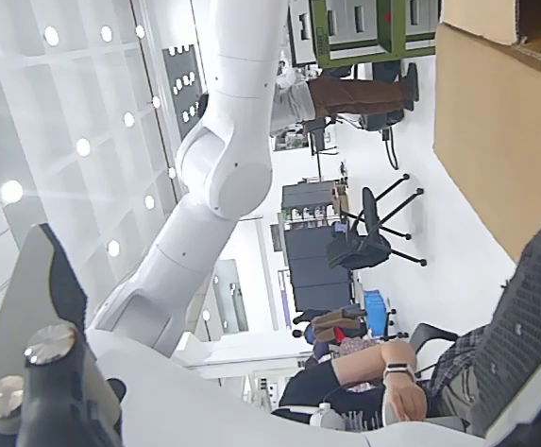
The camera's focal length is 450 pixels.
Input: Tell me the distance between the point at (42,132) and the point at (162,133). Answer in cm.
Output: It's about 223.4 cm.
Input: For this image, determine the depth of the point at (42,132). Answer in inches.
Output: Approximately 191.7 in.
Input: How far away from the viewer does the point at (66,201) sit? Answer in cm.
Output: 518.7 cm from the camera.
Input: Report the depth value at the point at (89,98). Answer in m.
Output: Close to 5.585 m.
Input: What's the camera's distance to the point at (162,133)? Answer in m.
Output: That's 6.924 m.
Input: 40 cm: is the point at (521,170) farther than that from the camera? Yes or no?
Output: No.
